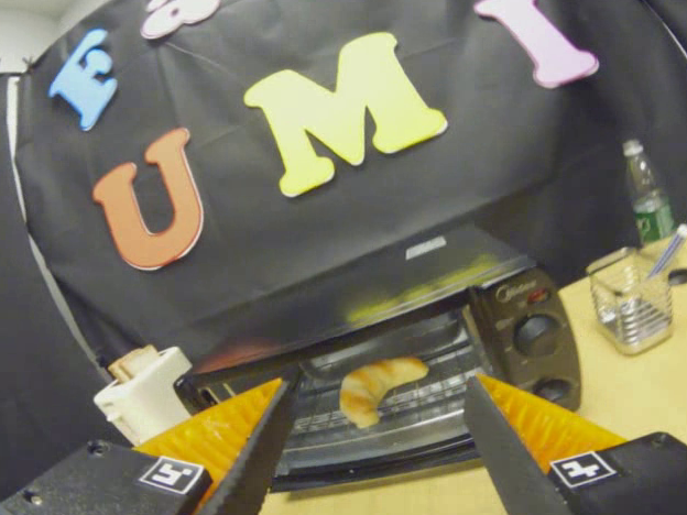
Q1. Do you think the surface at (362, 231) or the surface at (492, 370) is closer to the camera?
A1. Of the surface at (362, 231) and the surface at (492, 370), the camera is closer to the surface at (492, 370).

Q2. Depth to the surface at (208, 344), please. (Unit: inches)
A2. Measured from the camera, the surface at (208, 344) is 29.7 inches away.

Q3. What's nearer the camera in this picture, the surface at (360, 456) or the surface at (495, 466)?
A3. Out of the surface at (360, 456) and the surface at (495, 466), closest to the camera is the surface at (495, 466).

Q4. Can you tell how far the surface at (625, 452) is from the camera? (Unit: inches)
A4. Along the camera's viewing axis, the surface at (625, 452) is 2.3 inches out.

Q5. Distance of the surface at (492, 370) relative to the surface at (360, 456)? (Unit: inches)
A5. The segment joining the surface at (360, 456) and the surface at (492, 370) has a length of 7.0 inches.

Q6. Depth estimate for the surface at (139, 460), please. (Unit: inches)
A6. Measured from the camera, the surface at (139, 460) is 2.8 inches away.

